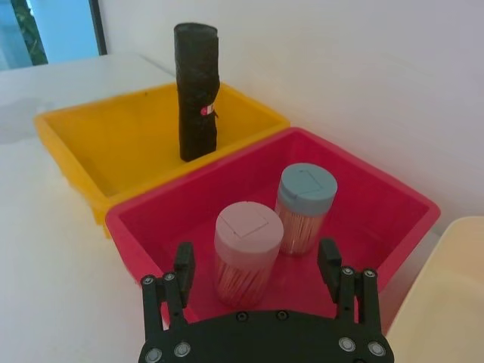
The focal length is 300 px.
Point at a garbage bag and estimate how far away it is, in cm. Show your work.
Location: (197, 91)
Edges: (178, 92), (218, 91)
Apparent size = √((218 − 178)² + (92 − 91)²) = 40 px
Physical size ≈ 4.4 cm
Depth = focal length × physical size / apparent size = 300 × 4.4 / 40 = 33.0 cm
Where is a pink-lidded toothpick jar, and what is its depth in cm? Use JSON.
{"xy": [249, 231], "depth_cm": 20.7}
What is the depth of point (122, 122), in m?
0.378
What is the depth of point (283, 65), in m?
0.398
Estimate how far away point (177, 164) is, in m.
0.378
